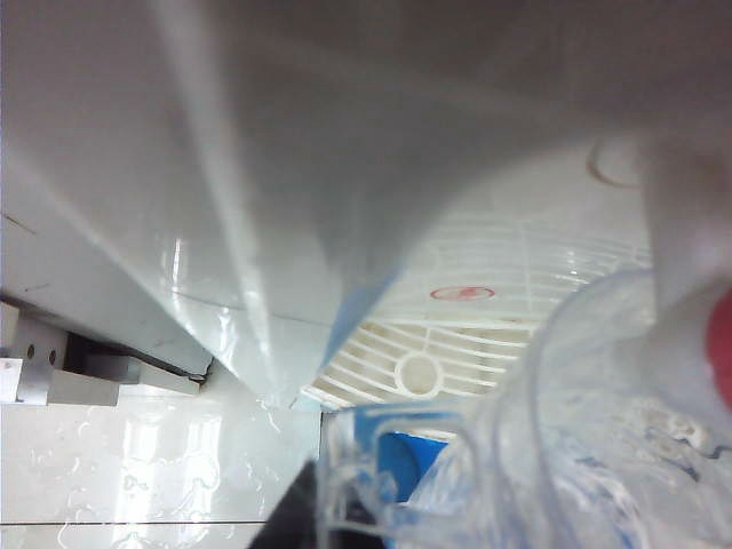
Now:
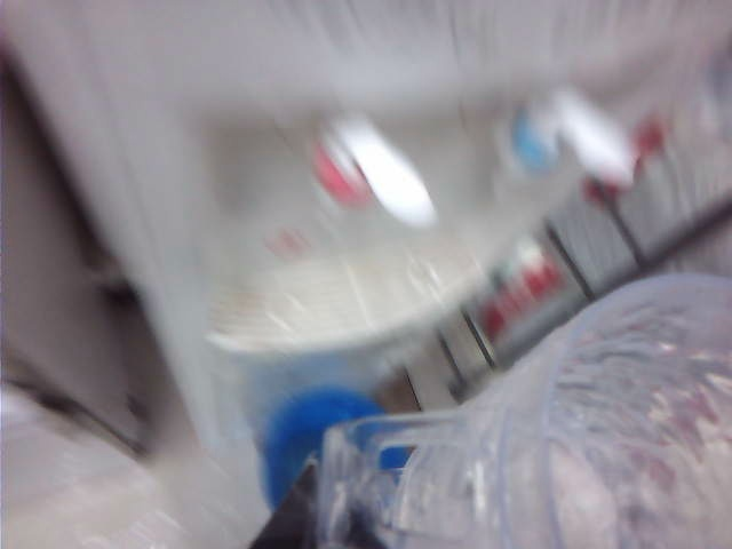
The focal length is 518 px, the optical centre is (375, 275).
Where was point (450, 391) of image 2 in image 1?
hidden
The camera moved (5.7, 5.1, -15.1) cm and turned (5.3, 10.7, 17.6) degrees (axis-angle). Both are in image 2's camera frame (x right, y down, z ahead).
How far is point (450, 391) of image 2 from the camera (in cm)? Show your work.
In image 1: hidden, so can't triangulate
Depth by eye ≈ 93.2 cm
